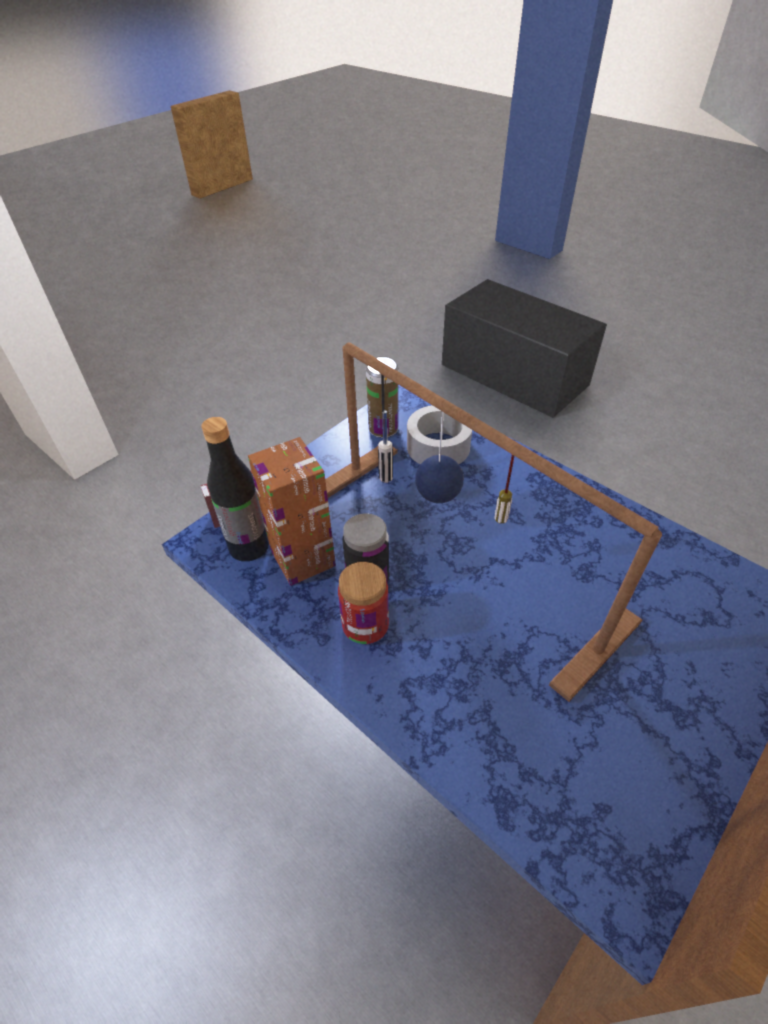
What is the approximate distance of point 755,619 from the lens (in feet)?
2.627

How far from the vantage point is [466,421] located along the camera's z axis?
71.2 cm

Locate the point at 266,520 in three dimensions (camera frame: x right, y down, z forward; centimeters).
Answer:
(-15.9, 1.2, 81.9)

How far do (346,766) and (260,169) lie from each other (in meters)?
3.756

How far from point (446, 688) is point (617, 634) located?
0.233 meters

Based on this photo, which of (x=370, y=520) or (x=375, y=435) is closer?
(x=370, y=520)

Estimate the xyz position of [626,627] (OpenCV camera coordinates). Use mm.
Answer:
(314, 150, 782)

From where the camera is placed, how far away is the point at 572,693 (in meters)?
0.722

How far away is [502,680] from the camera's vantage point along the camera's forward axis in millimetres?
748

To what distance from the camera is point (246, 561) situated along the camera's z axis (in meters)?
0.881

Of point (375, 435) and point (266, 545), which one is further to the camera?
point (375, 435)

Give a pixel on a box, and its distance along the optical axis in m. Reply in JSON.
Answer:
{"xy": [294, 508], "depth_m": 0.750}

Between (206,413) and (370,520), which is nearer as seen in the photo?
(370,520)

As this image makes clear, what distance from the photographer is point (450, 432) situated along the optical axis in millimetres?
1059

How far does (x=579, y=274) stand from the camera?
2.798 meters

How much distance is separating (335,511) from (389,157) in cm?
376.3

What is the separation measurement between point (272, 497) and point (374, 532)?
139 mm

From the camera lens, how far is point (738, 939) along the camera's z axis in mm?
421
